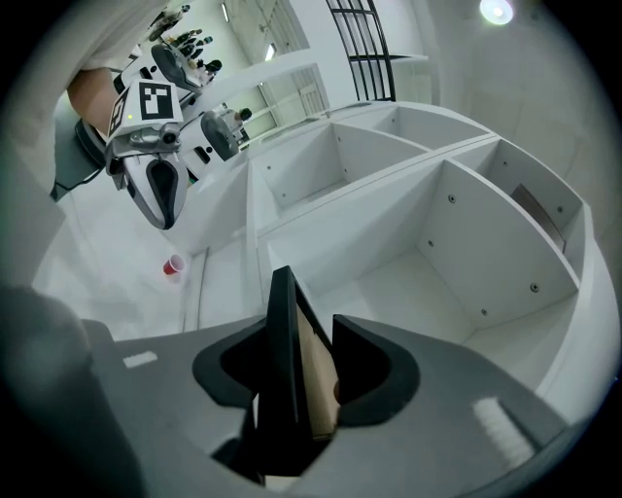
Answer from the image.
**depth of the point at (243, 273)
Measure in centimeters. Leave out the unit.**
50.0

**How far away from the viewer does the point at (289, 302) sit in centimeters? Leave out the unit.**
10.2

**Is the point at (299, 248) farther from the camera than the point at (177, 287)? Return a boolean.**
false

